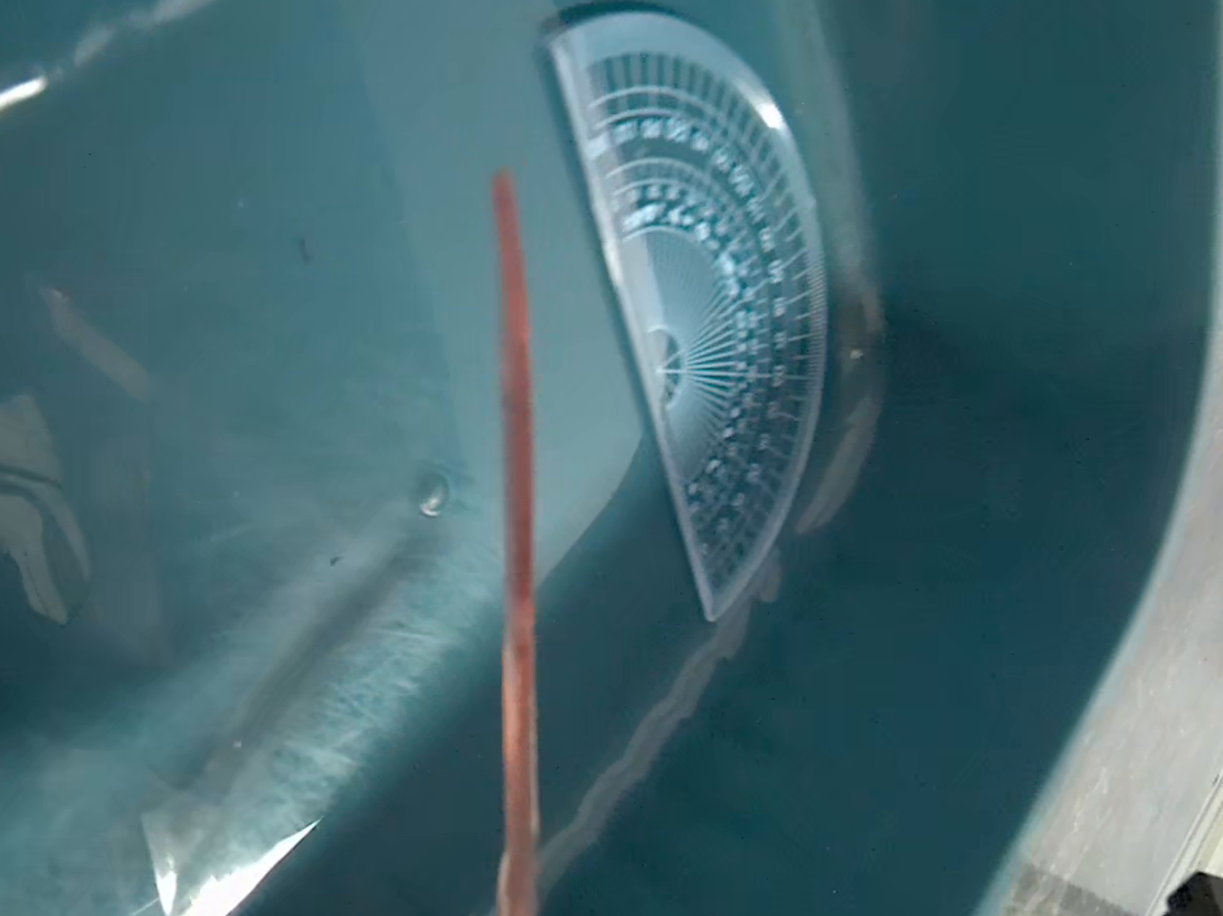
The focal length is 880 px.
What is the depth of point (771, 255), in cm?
16.0
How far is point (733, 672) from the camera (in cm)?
17.2
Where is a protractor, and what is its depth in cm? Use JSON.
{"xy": [715, 304], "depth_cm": 15.3}
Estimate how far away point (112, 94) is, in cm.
8.9
